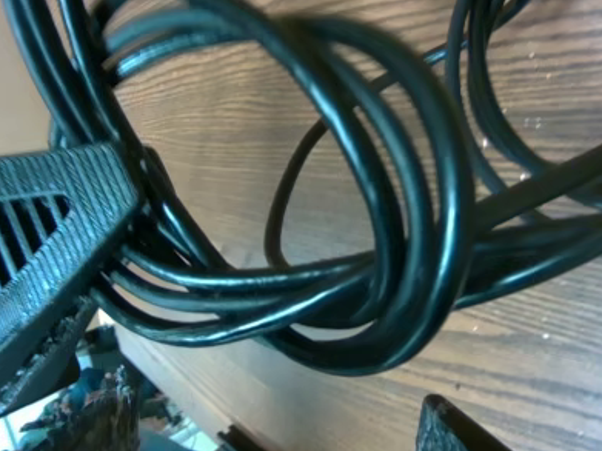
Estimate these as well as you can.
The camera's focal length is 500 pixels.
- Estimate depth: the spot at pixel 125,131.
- 108 millimeters
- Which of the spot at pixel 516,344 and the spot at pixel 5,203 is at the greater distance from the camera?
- The spot at pixel 516,344
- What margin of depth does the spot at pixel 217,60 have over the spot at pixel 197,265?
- 230 millimeters
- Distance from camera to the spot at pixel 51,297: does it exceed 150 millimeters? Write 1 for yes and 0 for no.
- 0
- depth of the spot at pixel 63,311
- 106 millimeters
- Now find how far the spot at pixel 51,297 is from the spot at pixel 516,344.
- 185 millimeters
